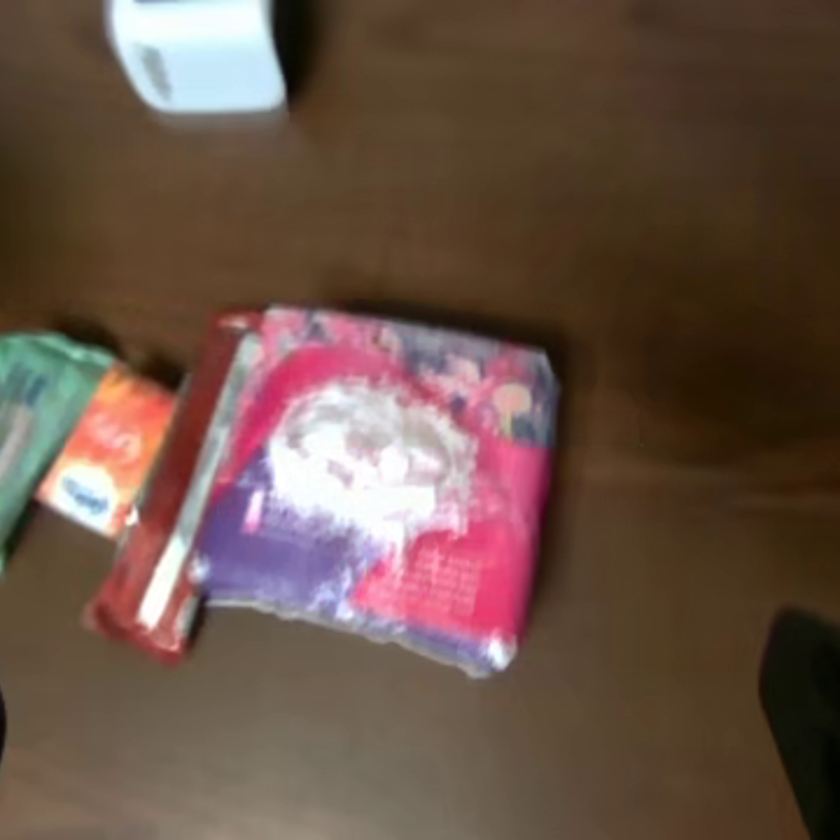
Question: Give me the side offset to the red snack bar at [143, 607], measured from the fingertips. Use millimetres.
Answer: Should be 96 mm to the left.

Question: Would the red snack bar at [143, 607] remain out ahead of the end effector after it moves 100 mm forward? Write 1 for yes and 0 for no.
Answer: 1

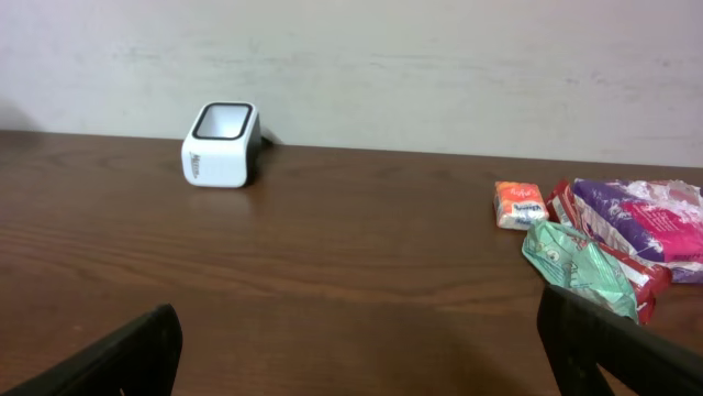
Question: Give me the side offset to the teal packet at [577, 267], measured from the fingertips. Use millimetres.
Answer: Should be 205 mm to the right.

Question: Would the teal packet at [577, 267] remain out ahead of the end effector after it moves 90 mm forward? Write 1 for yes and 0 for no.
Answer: 1

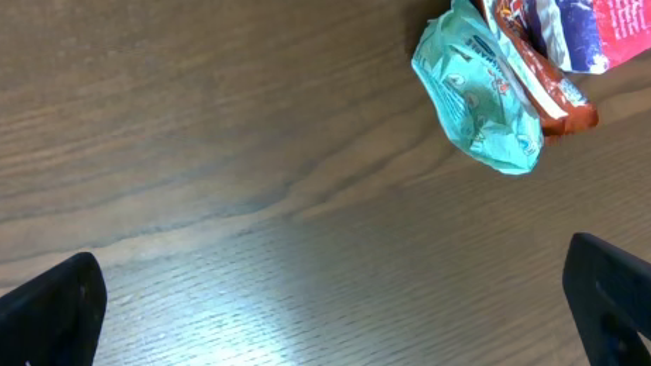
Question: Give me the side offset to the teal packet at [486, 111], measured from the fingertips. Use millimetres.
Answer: Should be 100 mm to the right.

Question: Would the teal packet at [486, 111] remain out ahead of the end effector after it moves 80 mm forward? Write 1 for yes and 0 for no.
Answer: 1

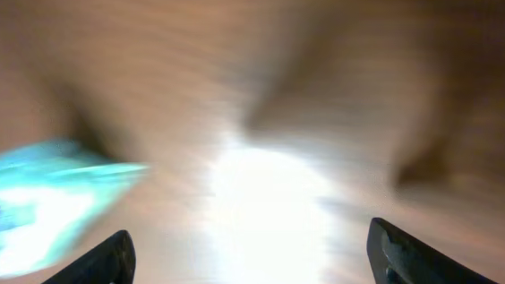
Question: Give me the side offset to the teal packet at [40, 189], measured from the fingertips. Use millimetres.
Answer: Should be 99 mm to the left.

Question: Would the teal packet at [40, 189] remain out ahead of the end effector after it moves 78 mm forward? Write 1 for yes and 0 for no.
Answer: 0

